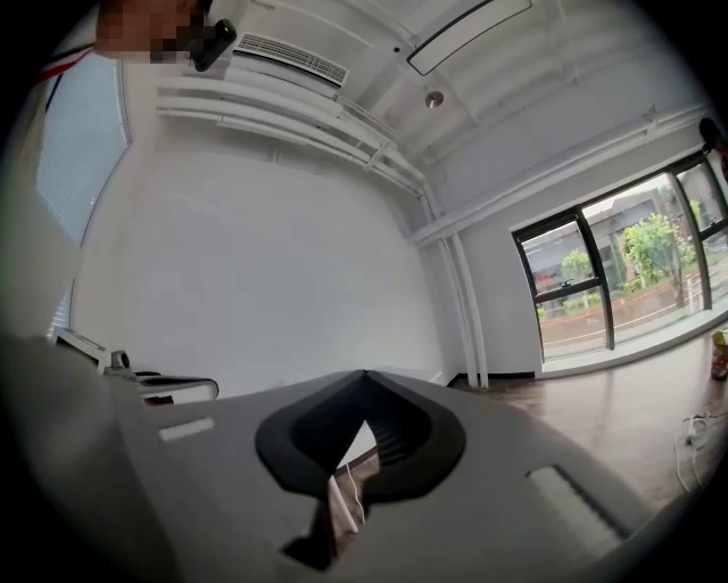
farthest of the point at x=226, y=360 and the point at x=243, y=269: point at x=243, y=269
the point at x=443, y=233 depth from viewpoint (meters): 1.89
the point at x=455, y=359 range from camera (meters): 2.02
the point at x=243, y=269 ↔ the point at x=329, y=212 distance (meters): 0.88
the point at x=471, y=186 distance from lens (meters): 1.67
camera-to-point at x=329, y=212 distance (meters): 1.45
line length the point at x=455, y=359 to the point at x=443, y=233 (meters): 1.61
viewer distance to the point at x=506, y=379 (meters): 1.53
